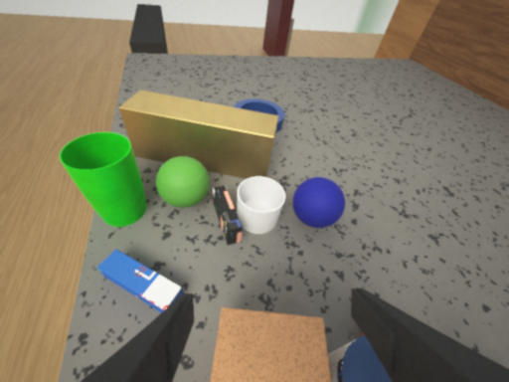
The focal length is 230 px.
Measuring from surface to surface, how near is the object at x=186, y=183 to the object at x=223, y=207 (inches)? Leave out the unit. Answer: 0.2
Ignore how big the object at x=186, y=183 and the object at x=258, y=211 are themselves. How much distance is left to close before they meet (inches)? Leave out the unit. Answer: 1.6
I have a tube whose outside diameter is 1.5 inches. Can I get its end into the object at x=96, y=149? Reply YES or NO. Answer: YES
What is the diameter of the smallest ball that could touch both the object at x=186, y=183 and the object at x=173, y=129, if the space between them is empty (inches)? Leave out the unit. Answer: 1.2
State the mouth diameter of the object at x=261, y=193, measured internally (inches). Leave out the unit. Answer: 2.2
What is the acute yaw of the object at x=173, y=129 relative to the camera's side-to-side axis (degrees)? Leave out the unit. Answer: 10
